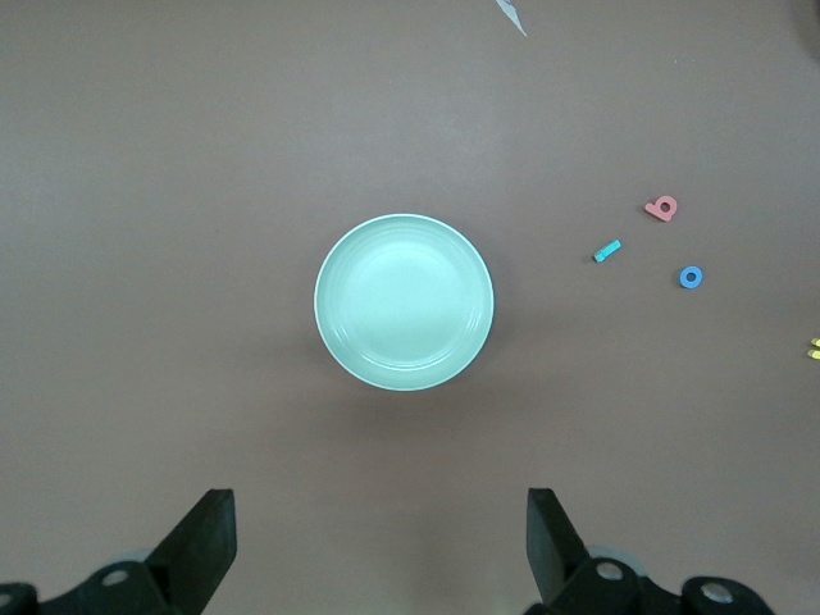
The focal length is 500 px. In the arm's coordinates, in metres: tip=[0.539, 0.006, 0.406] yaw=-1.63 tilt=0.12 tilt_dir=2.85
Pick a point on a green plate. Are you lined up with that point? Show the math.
Green plate: at (402, 300)
Where the gripper would land: (414, 293)
Offset right in the picture ≈ -0.014 m
Offset up in the picture ≈ -0.007 m
Picture right, in the arm's axes = (cos(yaw), sin(yaw)) = (cos(-1.63), sin(-1.63)) = (-0.059, -0.998)
Picture up, in the arm's axes = (-sin(yaw), cos(yaw)) = (0.998, -0.059)
Move = offset right × picture right + offset up × picture up = -0.014 × (-0.059, -0.998) + (-0.007) × (0.998, -0.059) = (-0.006, 0.014) m
Target = tip + move = (0.539, 0.006) + (-0.006, 0.014) = (0.533, 0.020) m
Distance to move = √((-0.006)² + 0.014²) = 0.015 m
Lined up (within 0.02 m)? 0.015 < 0.02, so yes
